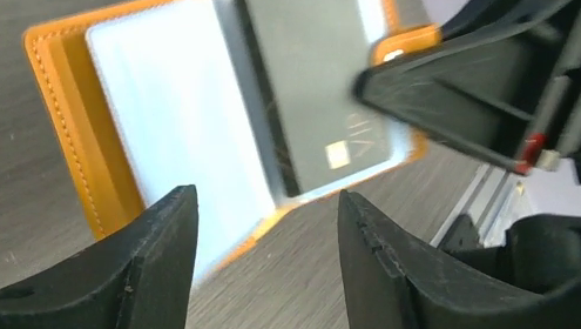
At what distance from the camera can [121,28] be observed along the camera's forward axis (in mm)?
161

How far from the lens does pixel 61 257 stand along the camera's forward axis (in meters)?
0.264

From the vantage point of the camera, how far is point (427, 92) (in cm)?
21.8

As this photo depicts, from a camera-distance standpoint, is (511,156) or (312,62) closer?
(312,62)

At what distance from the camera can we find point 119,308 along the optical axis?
7.5cm

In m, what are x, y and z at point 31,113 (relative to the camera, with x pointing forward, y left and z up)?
(0.270, 0.142, 0.028)

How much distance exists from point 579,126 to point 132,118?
0.637ft

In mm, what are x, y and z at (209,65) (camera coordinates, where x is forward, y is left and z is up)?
(183, 30, 36)

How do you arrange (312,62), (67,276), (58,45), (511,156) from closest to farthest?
(67,276), (58,45), (312,62), (511,156)

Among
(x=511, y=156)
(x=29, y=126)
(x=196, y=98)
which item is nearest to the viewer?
(x=196, y=98)

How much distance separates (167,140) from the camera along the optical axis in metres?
0.173

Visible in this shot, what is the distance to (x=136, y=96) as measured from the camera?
0.166m

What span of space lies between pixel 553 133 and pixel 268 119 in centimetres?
13.3

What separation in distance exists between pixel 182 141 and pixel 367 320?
0.324ft

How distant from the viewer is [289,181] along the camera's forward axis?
208 mm

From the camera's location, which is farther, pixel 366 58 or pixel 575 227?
pixel 575 227

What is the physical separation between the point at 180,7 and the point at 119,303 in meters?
0.126

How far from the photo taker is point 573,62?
226 mm

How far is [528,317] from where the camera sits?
0.044 metres

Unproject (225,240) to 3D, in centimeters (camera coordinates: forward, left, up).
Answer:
(18.3, 2.3, -2.7)

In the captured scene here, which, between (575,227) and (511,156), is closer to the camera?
(511,156)

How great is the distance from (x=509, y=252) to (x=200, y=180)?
0.386m

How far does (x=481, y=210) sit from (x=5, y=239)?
0.558 metres
